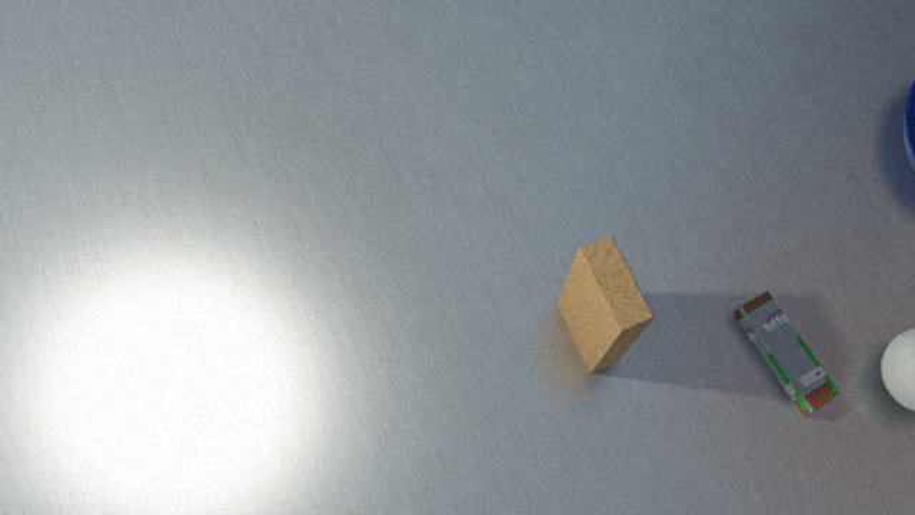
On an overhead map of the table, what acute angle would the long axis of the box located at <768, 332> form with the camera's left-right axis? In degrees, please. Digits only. 60
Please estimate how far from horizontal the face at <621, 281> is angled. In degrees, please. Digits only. 0
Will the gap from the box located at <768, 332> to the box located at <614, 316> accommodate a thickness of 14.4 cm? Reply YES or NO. NO
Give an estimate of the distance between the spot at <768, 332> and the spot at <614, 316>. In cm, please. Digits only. 16.6
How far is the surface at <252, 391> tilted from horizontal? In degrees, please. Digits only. 0
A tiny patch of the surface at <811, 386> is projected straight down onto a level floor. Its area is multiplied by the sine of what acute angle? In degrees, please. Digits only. 90
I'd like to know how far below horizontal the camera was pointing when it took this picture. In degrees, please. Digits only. 73
